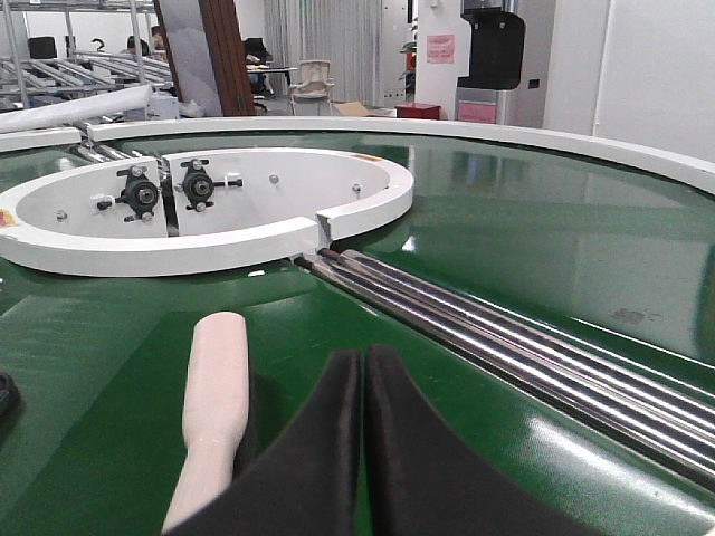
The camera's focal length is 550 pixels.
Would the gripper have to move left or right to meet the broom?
My answer: left.

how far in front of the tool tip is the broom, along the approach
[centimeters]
About 18.3 centimeters, forward only.

